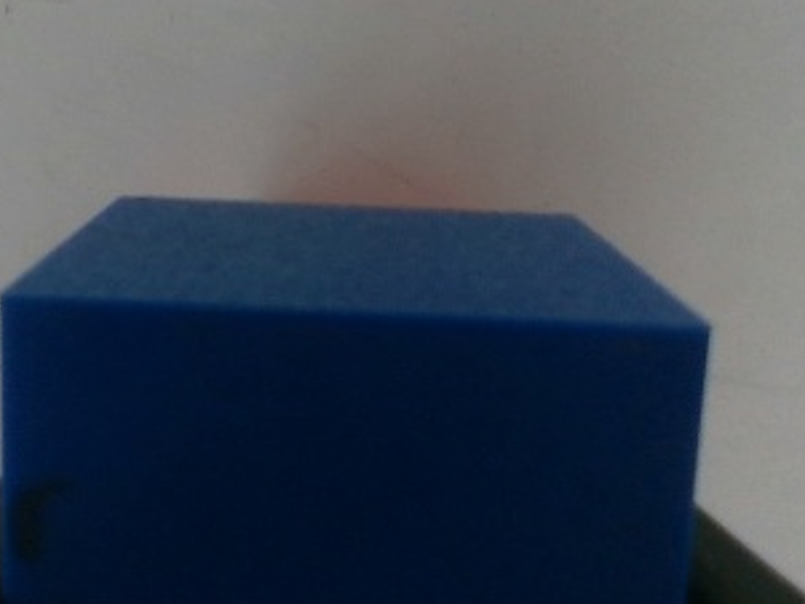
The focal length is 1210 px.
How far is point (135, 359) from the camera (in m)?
0.095
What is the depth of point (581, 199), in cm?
22.8
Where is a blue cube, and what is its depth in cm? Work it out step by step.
Position in the image: (346, 461)
Edge pixels: (4, 459), (696, 459)
Apparent span = 696 - 4 = 692 px
Real span ≈ 5.4 cm
Distance = focal length × real span / apparent span = 1210 × 5.4 / 692 = 9.4 cm
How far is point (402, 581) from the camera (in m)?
0.098
